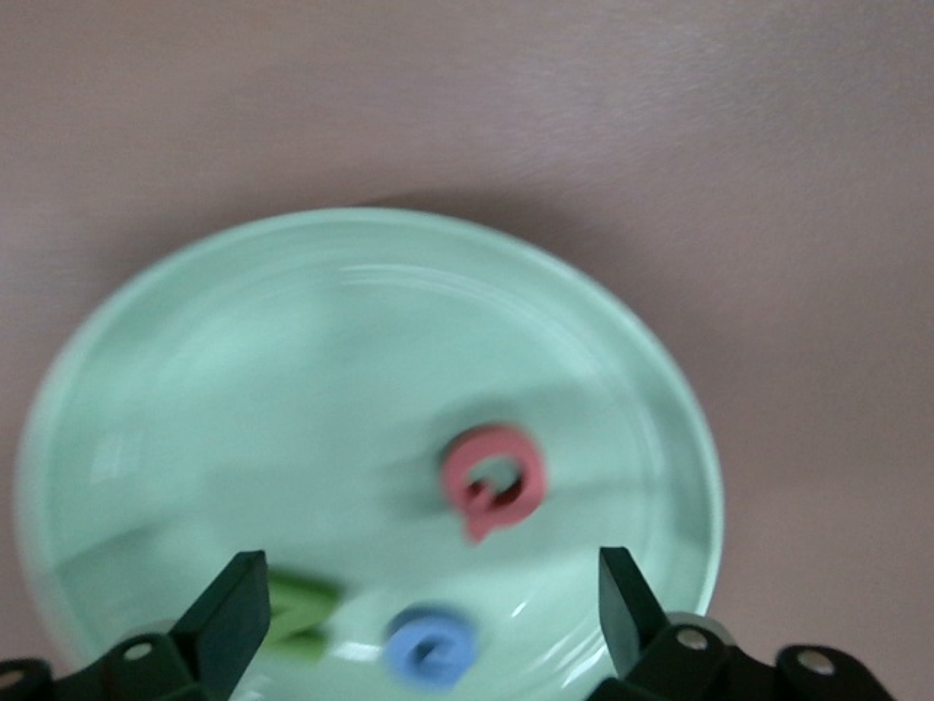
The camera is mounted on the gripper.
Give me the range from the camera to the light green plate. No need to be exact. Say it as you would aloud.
Seventeen centimetres
